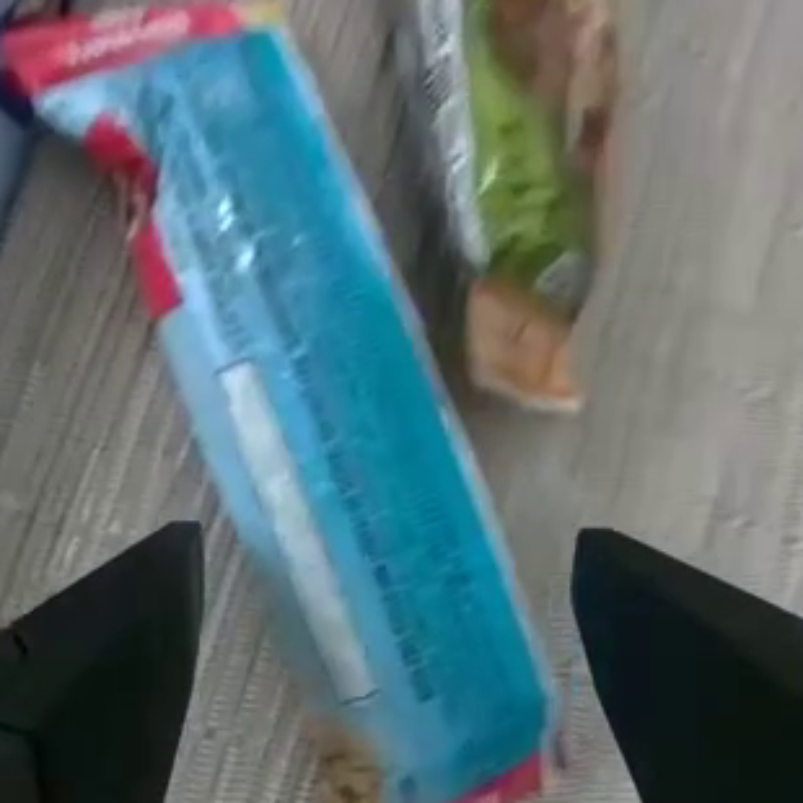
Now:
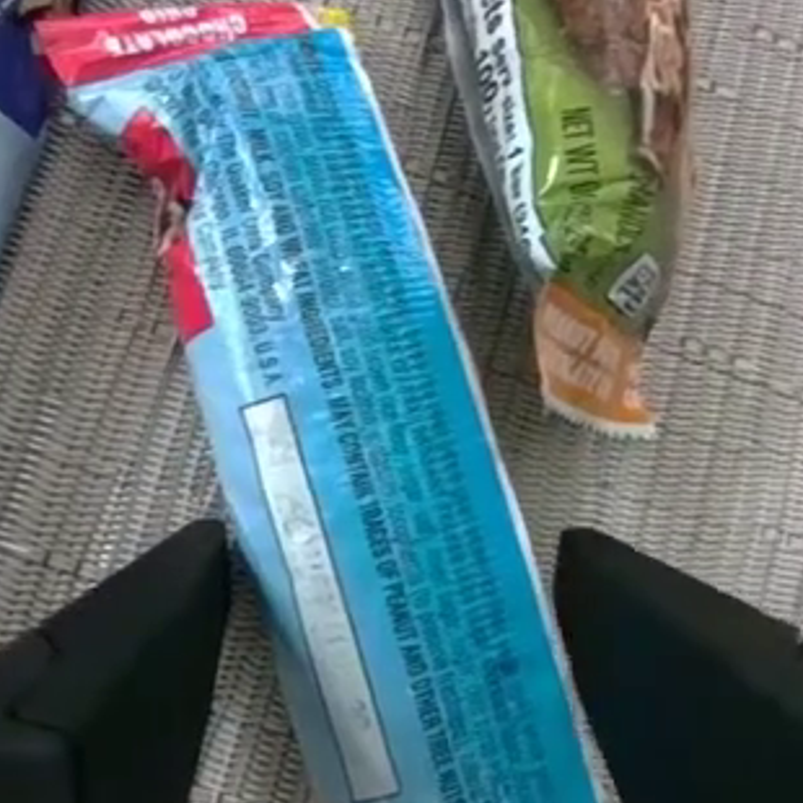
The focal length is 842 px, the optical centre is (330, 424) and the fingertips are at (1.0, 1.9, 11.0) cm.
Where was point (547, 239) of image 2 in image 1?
[482, 236]
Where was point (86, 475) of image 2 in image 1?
[69, 439]
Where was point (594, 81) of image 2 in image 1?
[529, 96]
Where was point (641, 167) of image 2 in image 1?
[564, 175]
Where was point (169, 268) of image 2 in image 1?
[138, 252]
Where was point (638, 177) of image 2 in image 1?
[561, 184]
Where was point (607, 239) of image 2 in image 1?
[533, 237]
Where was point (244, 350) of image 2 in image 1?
[213, 322]
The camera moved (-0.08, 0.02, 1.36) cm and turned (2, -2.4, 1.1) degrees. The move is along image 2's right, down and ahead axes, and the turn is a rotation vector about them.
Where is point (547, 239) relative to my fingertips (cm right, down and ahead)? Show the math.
Match in image 1: (482, 236)
Lens distortion: small
Without the rotation = (482, 236) rotated by (-2, 2.4, -1.1) degrees = (514, 262)
Disparity in x = 514 - 547 = -33 px
Pixels from centre = 514 - 330 = 184 px
Depth = (focal length * move right - pixels from centre * move ahead) / disparity = (842 * (-0.08) - 184 * 1.36) / (-33) = (-67.36 - 250.24) / (-33) = -317.6 / (-33) = 9.6 cm
Right of the camera = (x - centre x) * depth / focal length = (547 - 330) * 9.6 / 842 = 2.5 cm
Down from the camera = (y - centre y) * depth / focal length = (239 - 424) * 9.6 / 842 = -2.1 cm
From the fingertips = (right, down, depth) - fingertips = (2.5, -2.1, 9.6) - (1.0, 1.9, 11.0) = (1.5, -4.0, -1.4) cm
Between the fingers? no
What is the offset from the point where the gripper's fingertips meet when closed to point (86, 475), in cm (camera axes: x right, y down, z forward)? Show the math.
Match in image 1: (69, 439)
Lens distortion: small
Without the rotation = (69, 439) rotated by (-2, 2.4, -1.1) degrees = (107, 473)
Disparity in x = 107 - 86 = 21 px
Pixels from centre = 107 - 330 = -223 px
Depth = (focal length * move right - pixels from centre * move ahead) / disparity = (842 * (-0.08) - (-223) * 1.36) / 21 = (-67.36 - (-303.28)) / 21 = 235.92 / 21 = 11.2 cm
Right of the camera = (x - centre x) * depth / focal length = (86 - 330) * 11.2 / 842 = -3.2 cm
Down from the camera = (y - centre y) * depth / focal length = (475 - 424) * 11.2 / 842 = 0.7 cm
From the fingertips = (right, down, depth) - fingertips = (-3.2, 0.7, 11.2) - (1.0, 1.9, 11.0) = (-4.2, -1.2, 0.2) cm
Between the fingers? maybe
